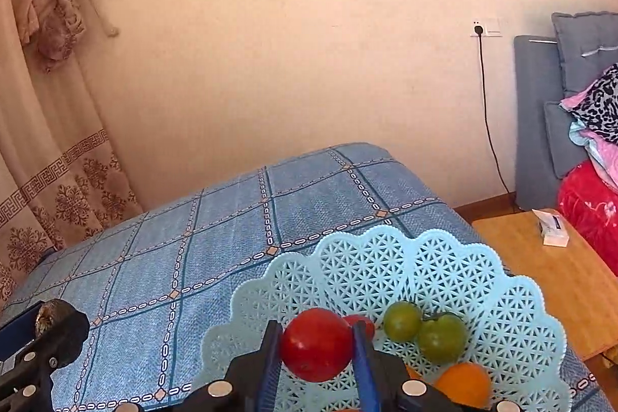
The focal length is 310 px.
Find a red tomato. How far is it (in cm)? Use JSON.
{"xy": [318, 342], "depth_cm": 11.0}
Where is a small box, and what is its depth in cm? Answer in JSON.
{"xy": [552, 223], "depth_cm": 78.8}
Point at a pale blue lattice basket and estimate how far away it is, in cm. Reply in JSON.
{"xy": [352, 273], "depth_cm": 24.5}
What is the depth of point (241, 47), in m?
0.883
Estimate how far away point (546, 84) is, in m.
0.909
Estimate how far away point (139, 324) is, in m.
0.310
